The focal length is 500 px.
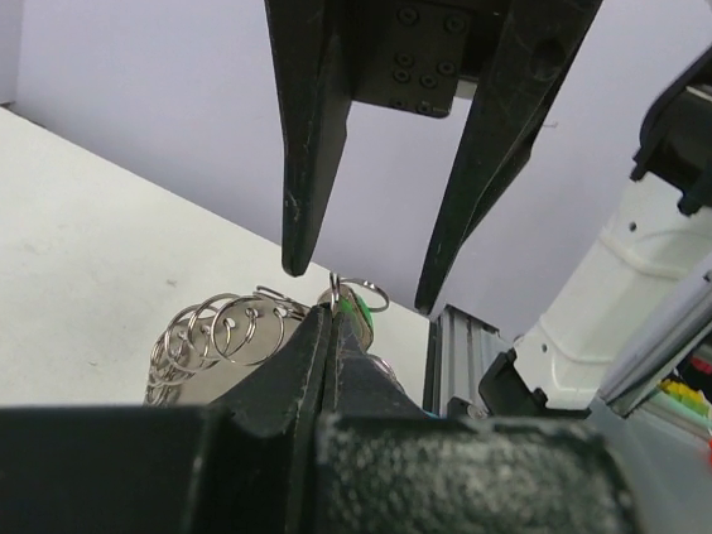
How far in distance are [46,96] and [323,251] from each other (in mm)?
484

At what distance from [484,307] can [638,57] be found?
0.39 m

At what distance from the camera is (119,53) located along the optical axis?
0.69 m

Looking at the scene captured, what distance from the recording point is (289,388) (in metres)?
0.09

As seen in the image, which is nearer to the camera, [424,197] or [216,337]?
[216,337]

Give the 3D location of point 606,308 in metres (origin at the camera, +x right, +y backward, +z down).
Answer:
(0.190, -0.376, 0.031)

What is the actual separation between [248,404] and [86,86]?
2.632 ft

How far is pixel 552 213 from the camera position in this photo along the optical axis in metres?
0.69

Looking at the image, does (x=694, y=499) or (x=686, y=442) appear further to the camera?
(x=686, y=442)

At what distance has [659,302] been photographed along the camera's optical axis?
375 millimetres

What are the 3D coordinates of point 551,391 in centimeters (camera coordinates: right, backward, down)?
(16.0, -40.9, 10.3)

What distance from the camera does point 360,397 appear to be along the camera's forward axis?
0.270ft

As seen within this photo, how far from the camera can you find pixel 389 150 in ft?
2.26

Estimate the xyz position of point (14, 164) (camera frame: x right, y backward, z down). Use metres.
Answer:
(-0.427, -0.607, -0.128)

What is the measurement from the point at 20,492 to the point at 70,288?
52.6cm

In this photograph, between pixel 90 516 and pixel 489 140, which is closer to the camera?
pixel 90 516

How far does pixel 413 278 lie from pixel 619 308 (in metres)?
0.41

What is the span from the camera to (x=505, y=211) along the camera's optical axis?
2.293 ft

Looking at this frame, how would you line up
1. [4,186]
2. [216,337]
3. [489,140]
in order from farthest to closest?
1. [4,186]
2. [216,337]
3. [489,140]

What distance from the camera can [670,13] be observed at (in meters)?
0.56

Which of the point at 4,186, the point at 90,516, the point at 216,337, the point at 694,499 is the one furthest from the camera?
the point at 694,499

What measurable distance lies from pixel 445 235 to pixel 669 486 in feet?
2.30

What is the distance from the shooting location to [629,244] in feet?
1.17
